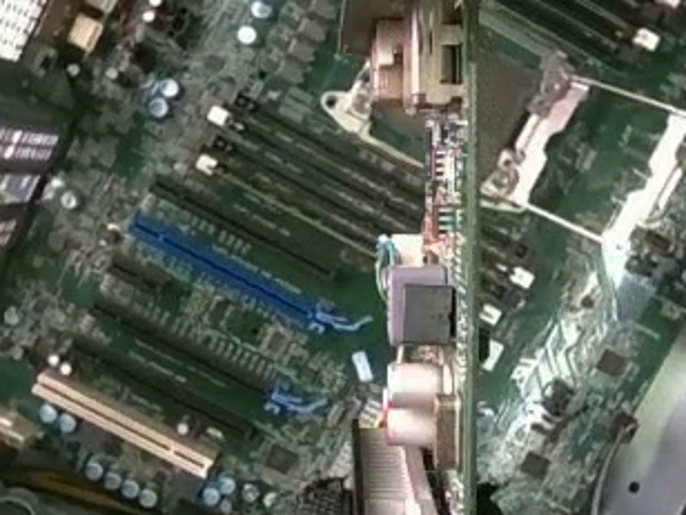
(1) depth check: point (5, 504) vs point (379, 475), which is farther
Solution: Point (5, 504).
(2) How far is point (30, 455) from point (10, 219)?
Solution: 10.8 cm.
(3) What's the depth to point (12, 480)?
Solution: 36.9 cm.
